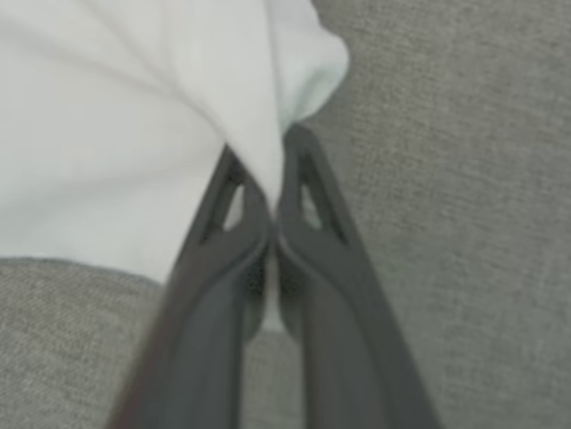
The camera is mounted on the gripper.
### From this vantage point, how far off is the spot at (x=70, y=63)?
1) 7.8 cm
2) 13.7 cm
2

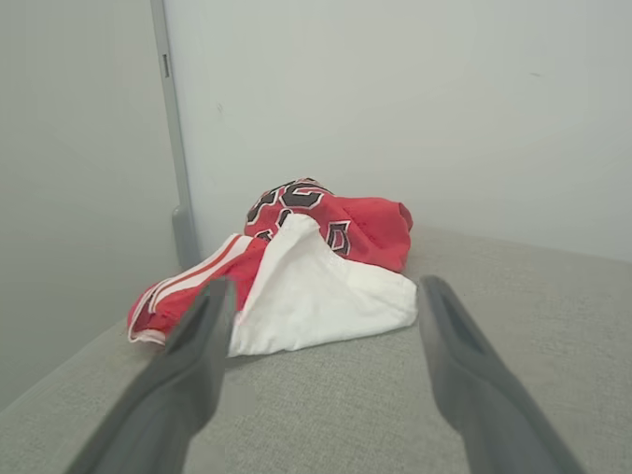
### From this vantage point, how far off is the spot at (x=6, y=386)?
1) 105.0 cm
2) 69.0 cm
2

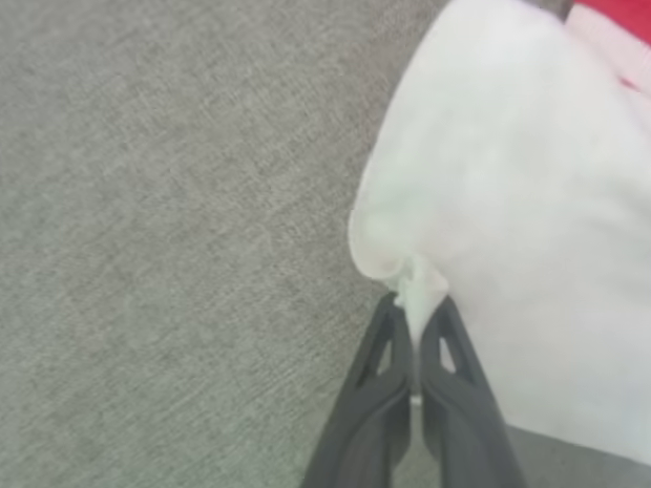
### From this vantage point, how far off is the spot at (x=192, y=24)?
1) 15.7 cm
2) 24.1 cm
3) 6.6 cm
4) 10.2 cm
1

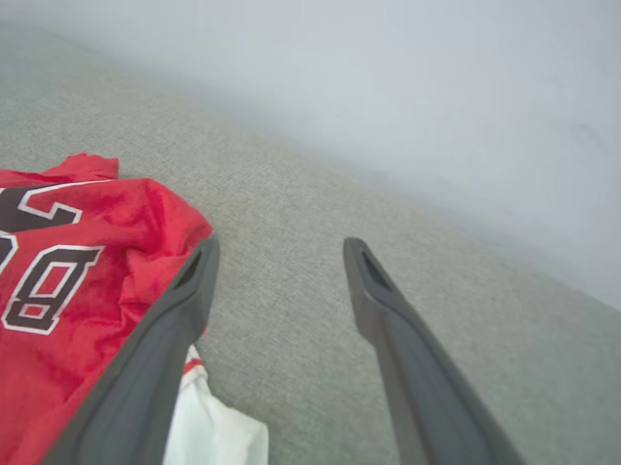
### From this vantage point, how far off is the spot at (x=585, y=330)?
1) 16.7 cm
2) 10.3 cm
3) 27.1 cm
3

